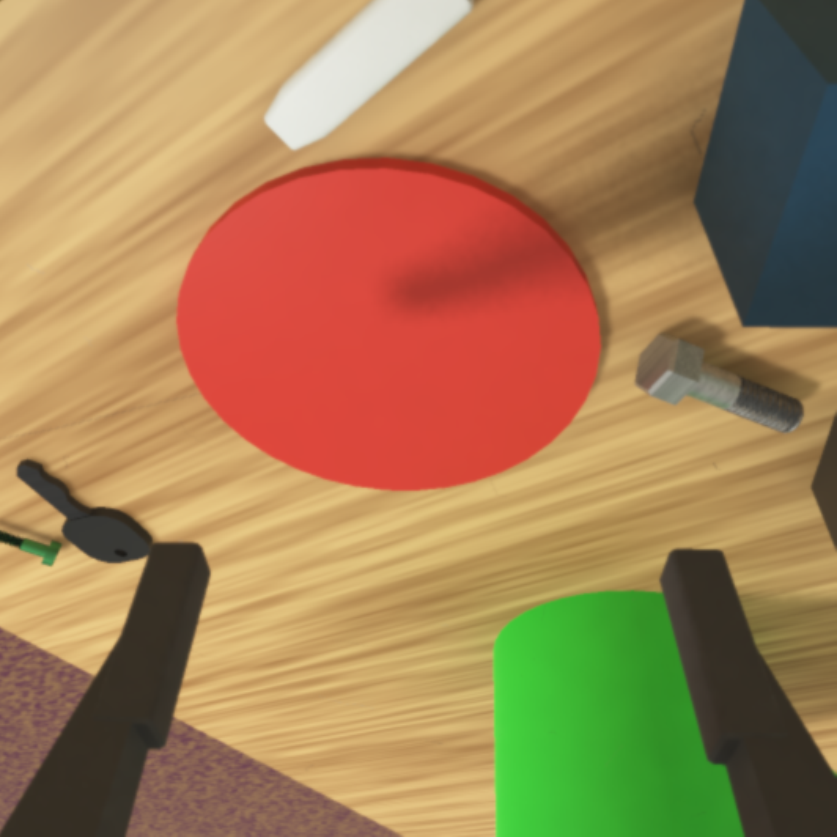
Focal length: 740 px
In the photo, the mug at (601, 726) is found to the right of the gripper.
Of the key at (87, 523) and the bolt at (686, 373), the fingers are closer to the bolt.
The coaster at (389, 324) sits 5.6 centimetres from the gripper's fingertips.
